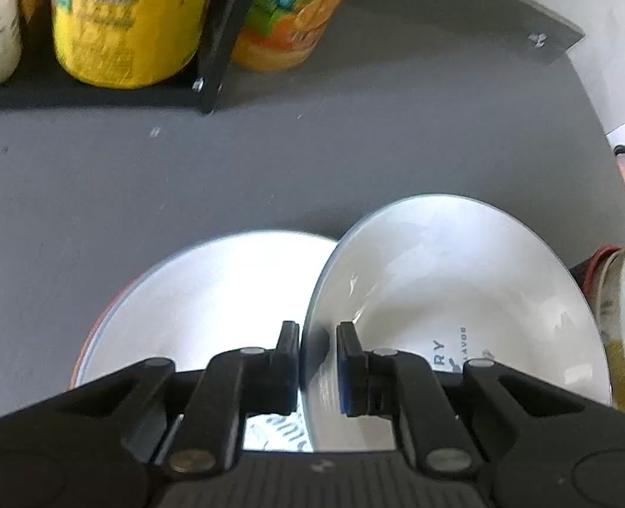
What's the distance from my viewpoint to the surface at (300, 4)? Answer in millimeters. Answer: Roughly 242 mm.
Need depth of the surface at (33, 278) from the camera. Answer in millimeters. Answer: 211 mm from the camera.
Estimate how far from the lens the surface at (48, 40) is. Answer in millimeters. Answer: The depth is 228 mm.
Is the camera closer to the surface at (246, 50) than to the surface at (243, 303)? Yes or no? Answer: no
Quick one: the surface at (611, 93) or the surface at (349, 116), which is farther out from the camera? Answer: My answer is the surface at (611, 93).
